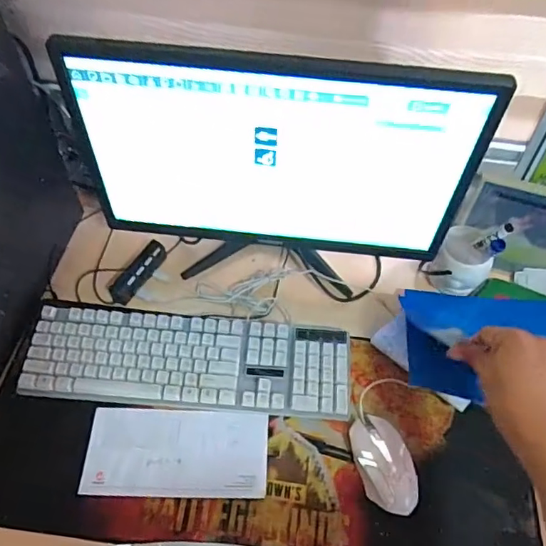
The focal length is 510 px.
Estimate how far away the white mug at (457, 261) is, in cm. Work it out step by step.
Edges: (460, 225), (460, 295)
Physical size ≈ 10.2 cm
Size in pixels = 295 - 225 = 70 px
Depth = focal length * physical size / size in pixels = 510 * 10.2 / 70 = 74.3 cm
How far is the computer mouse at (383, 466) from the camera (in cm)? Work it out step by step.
Edges: (367, 414), (403, 516)
Physical size ≈ 13.0 cm
Size in pixels = sqrt((403 - 367)^2 + (516 - 414)^2) = 108 px
Depth = focal length * physical size / size in pixels = 510 * 13.0 / 108 = 61.4 cm
